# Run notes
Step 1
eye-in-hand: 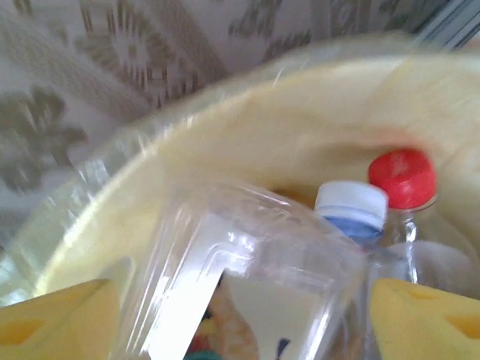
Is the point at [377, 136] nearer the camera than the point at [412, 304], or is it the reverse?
the point at [412, 304]
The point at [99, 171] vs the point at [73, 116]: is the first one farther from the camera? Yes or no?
no
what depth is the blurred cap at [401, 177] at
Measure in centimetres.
15.3 cm
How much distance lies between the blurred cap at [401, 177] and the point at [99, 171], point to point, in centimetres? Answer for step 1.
13.1 cm
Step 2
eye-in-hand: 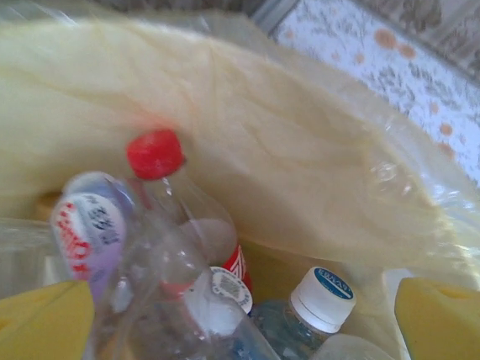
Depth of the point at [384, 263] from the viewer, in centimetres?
14.7 cm
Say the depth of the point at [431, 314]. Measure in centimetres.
8.0 cm
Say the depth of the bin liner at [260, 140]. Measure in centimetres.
16.5 cm
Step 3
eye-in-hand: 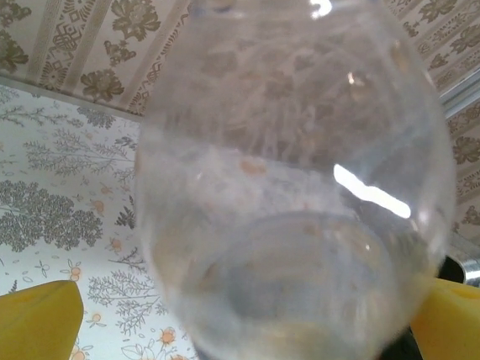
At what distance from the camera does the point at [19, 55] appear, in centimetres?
45.8 cm
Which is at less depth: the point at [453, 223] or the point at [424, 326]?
the point at [424, 326]
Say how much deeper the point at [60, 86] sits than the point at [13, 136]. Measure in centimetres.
9.9 cm
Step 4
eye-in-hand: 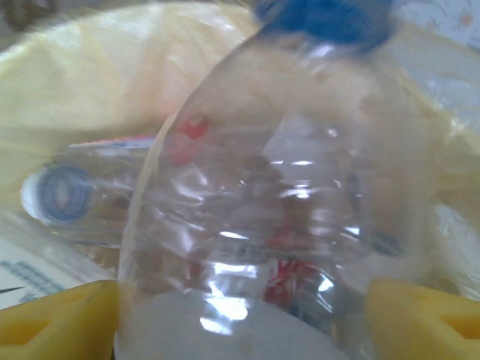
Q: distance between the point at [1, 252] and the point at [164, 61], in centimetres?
14.2 cm
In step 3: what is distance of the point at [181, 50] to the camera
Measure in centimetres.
49.1 cm
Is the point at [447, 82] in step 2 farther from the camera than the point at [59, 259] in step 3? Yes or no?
yes
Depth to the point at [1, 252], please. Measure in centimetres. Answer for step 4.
18.0 cm
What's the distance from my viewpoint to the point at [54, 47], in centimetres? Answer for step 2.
12.1 cm
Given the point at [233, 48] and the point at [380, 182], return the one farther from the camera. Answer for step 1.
the point at [233, 48]
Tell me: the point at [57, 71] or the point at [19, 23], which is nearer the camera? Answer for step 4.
the point at [57, 71]
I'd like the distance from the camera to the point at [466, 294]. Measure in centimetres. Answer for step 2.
8.0 cm
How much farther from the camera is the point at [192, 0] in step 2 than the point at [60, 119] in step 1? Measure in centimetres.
21.5 cm
